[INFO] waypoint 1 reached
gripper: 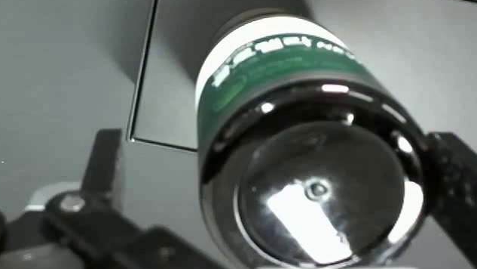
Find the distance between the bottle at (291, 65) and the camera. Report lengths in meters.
Close to 0.159 m.
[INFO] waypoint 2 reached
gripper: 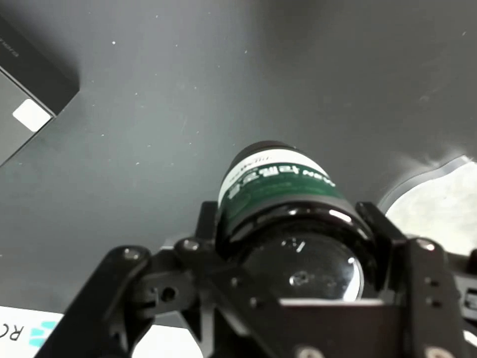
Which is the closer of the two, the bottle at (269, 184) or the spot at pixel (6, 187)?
The bottle at (269, 184) is closer to the camera.
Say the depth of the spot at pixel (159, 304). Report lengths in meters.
Around 0.114 m.
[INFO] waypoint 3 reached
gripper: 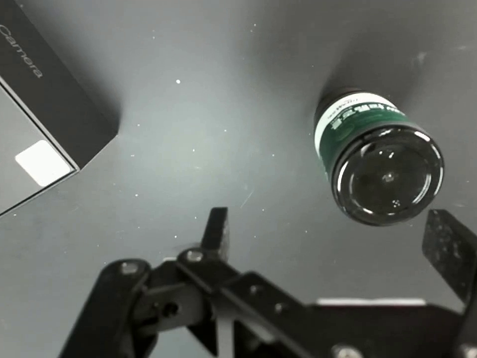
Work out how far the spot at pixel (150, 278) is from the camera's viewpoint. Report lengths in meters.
0.110 m, roughly.
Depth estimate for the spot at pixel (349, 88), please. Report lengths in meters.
That's 0.295 m.
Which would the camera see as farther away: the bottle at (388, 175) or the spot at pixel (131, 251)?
the spot at pixel (131, 251)
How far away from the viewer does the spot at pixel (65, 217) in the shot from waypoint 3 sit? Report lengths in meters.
The spot at pixel (65, 217) in the shot from waypoint 3 sits about 0.367 m away.
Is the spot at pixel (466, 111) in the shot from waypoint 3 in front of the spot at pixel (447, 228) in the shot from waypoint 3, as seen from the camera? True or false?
false
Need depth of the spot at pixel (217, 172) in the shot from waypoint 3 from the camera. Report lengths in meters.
0.338 m, roughly.
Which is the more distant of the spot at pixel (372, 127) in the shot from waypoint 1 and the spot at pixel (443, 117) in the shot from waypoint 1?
The spot at pixel (443, 117) in the shot from waypoint 1 is further away.
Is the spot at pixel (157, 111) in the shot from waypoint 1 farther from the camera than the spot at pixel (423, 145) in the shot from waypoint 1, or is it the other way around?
The spot at pixel (157, 111) in the shot from waypoint 1 is more distant.
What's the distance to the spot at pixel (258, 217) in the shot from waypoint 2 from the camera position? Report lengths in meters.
About 0.128 m from the camera.
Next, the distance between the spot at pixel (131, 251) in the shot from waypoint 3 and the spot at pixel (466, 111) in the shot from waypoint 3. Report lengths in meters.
Somewhere around 0.342 m.
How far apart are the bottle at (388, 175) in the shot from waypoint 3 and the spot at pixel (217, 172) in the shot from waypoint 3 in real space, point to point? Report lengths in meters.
Roughly 0.171 m in a straight line.
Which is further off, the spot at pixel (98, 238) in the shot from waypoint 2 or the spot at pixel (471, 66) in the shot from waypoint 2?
Looks like the spot at pixel (98, 238) in the shot from waypoint 2.
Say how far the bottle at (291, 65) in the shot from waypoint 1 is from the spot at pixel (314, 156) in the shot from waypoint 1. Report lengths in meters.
About 0.027 m.
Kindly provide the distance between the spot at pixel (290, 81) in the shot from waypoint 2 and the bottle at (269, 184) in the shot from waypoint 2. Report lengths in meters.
About 0.317 m, straight-line.
